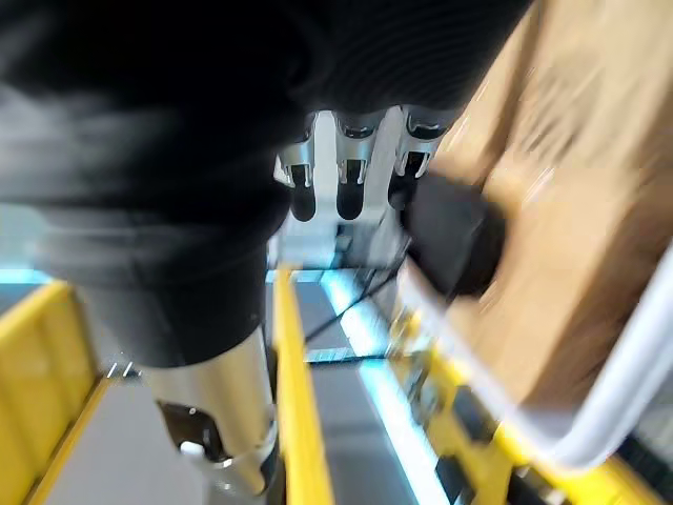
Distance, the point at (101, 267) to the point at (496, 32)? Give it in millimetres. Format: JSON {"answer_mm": 88}
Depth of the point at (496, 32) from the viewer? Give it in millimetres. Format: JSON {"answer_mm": 64}
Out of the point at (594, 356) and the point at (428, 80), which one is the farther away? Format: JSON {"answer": "point at (594, 356)"}
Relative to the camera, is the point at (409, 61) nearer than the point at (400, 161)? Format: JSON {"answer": true}
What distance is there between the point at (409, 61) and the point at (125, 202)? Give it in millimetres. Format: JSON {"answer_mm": 60}
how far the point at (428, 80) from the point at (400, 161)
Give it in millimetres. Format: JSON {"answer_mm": 73}
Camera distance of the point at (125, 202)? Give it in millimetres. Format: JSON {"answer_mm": 52}
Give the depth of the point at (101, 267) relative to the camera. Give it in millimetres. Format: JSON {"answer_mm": 56}
